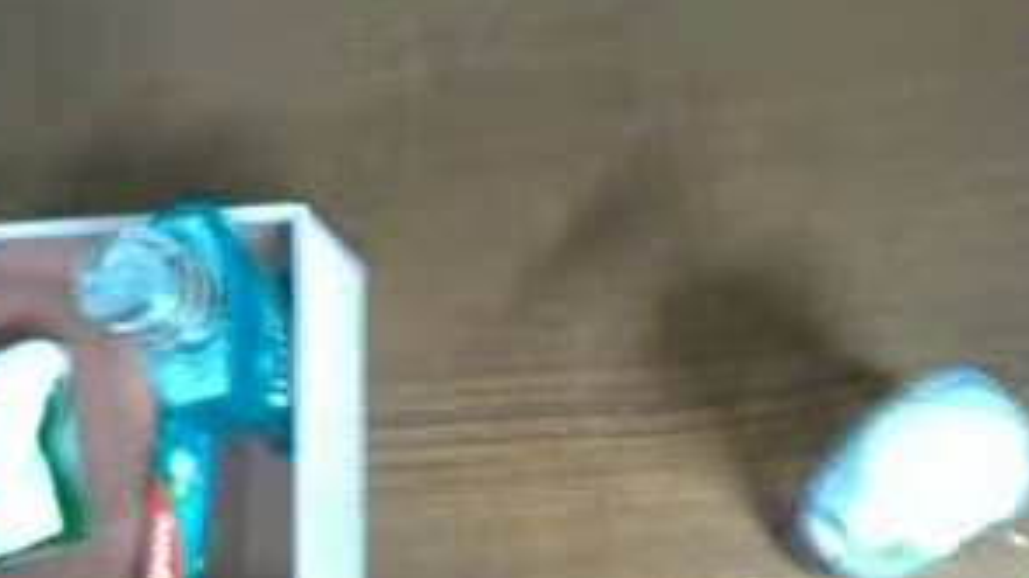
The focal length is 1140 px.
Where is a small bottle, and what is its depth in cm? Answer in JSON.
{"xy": [929, 474], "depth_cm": 30.6}
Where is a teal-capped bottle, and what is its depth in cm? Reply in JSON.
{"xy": [173, 285], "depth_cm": 32.3}
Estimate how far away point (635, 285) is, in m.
0.496
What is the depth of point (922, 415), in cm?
32.9
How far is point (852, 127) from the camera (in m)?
0.508
